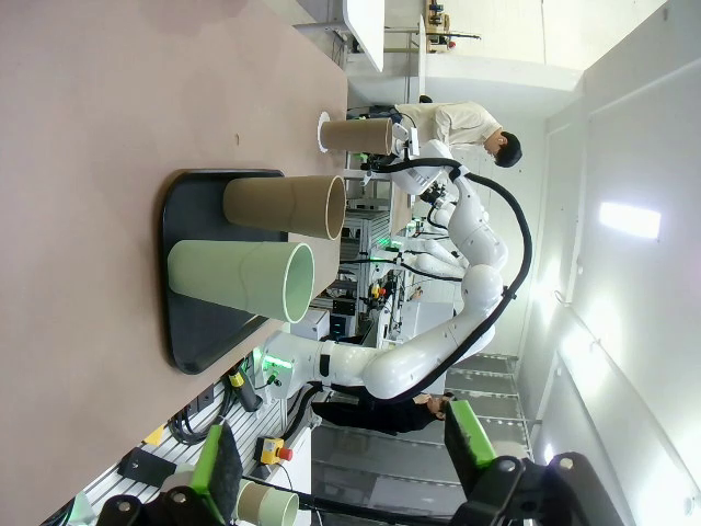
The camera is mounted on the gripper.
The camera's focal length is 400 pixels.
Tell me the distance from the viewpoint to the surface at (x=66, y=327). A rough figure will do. about 0.3 meters
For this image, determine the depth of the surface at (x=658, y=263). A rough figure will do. about 2.2 meters
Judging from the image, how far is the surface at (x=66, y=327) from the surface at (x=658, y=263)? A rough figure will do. about 3.1 meters
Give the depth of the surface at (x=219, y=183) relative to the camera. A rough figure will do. about 0.5 meters
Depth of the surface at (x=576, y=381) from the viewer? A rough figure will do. about 3.1 meters
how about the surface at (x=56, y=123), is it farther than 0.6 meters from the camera nope
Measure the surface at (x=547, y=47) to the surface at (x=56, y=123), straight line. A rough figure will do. about 4.7 meters
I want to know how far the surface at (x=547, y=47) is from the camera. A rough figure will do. about 3.5 meters
